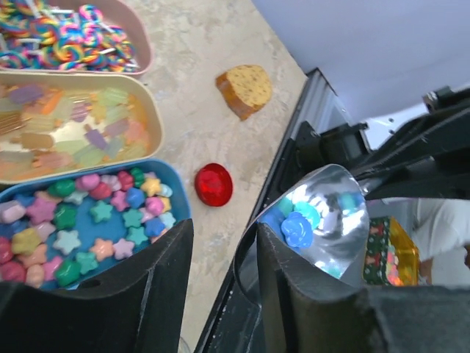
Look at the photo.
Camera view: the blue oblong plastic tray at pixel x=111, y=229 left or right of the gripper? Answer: Left.
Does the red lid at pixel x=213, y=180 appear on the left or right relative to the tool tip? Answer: Left.
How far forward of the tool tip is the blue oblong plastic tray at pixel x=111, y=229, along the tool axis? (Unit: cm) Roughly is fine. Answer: ~9 centimeters.
